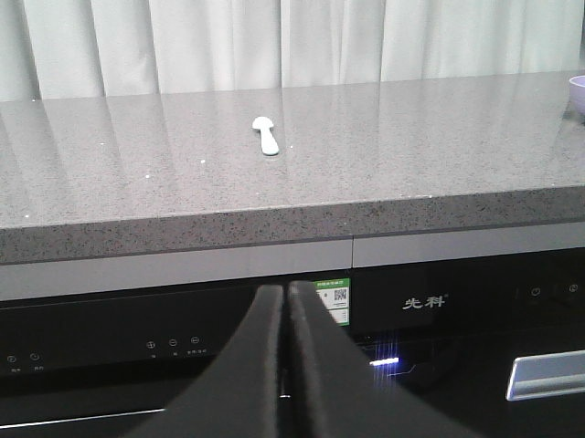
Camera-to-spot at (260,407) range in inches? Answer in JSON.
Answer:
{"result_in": 2.6}
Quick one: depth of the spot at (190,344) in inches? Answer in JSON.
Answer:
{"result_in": 20.6}
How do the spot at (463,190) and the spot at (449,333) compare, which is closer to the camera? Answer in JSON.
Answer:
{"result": "spot at (463,190)"}
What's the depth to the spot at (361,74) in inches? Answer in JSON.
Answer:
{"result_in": 41.2}
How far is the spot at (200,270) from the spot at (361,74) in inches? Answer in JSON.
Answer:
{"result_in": 28.4}
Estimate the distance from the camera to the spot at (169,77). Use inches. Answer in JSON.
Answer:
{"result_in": 39.7}
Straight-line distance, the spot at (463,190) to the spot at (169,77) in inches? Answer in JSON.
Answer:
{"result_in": 29.2}
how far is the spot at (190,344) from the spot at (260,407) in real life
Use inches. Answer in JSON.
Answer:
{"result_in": 19.2}
